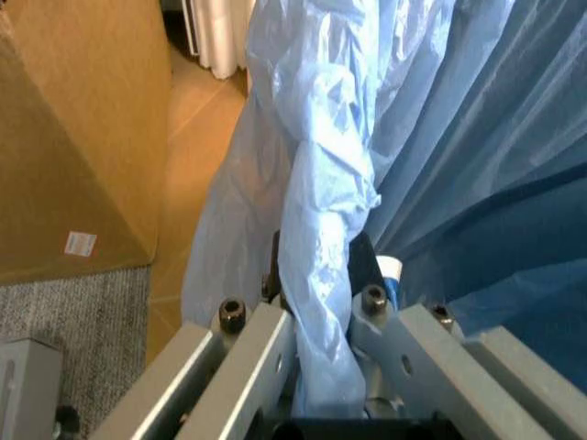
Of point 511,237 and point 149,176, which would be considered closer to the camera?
point 511,237

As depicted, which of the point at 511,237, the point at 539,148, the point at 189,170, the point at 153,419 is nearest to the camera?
the point at 153,419

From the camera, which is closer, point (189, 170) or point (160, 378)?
point (160, 378)

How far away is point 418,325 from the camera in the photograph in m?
0.08

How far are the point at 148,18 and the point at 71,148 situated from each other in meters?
0.26

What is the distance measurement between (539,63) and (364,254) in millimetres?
144

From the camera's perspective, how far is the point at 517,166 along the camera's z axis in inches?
7.60

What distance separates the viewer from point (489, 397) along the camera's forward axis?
62 millimetres

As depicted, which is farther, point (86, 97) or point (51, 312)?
point (51, 312)

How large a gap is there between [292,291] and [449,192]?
17.0 cm

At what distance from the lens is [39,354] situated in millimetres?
328

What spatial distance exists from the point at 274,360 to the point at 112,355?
416 millimetres

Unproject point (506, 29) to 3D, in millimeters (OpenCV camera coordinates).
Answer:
(116, -78, 160)

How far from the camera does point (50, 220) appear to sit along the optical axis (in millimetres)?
340

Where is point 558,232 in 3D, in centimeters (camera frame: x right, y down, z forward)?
(17.2, 0.5, 19.1)

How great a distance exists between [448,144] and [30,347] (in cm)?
42.6

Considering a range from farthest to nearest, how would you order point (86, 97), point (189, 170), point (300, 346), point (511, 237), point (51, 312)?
point (189, 170) > point (51, 312) > point (86, 97) > point (511, 237) > point (300, 346)

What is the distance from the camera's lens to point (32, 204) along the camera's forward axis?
0.32m

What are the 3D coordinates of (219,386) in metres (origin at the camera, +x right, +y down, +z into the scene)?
(-0.017, 0.028, 0.068)

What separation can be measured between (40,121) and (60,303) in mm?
264

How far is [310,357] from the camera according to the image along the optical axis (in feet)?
0.29

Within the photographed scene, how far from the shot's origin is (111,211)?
344 mm

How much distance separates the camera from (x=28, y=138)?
258 mm
